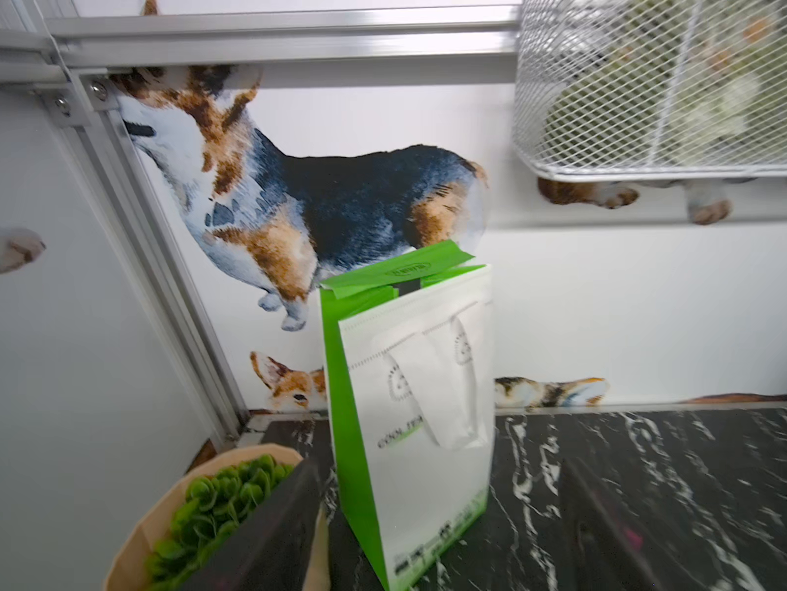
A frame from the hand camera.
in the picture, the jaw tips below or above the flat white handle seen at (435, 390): below
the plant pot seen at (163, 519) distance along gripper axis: 8.7 centimetres
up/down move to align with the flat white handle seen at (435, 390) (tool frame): down by 6.6 centimetres
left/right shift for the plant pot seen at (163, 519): left by 21.2 centimetres
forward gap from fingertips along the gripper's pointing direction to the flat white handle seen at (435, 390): 10.3 centimetres
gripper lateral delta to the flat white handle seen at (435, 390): left by 0.4 centimetres
